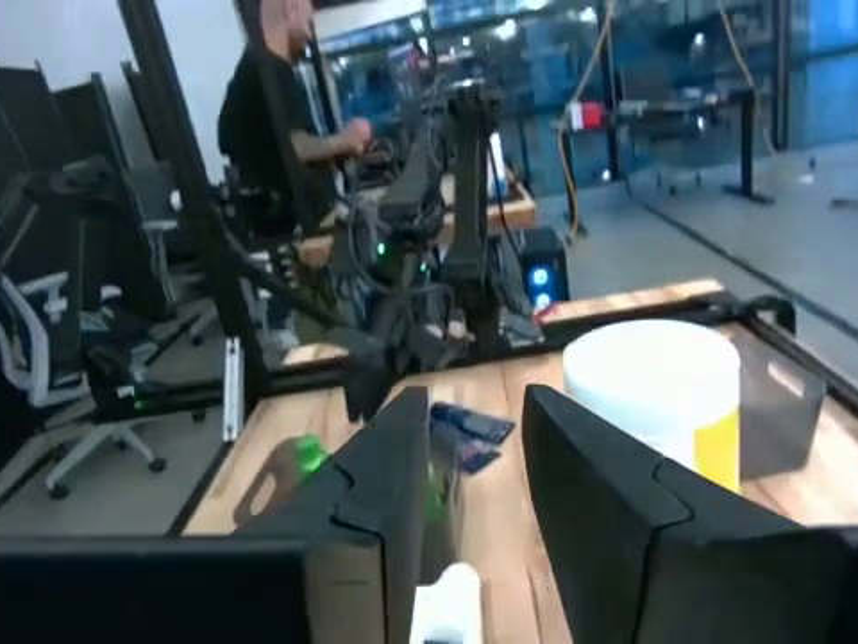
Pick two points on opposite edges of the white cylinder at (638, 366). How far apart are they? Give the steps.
Physical span ≈ 10.8 cm
Endpoints: (581, 337), (735, 417)
Span in pixels = √((735 − 581)² + (417 − 337)²) = 174 px
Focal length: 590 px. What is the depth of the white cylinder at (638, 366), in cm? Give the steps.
Distance = focal length × physical span ÷ span in pixels = 590 × 10.8 ÷ 174 = 36.6 cm
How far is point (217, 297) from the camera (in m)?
0.845
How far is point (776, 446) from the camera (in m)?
0.536
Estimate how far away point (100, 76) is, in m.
3.737
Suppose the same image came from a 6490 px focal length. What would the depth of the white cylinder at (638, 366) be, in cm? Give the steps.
Distance = focal length × physical span ÷ span in pixels = 6490 × 10.8 ÷ 174 = 402.8 cm
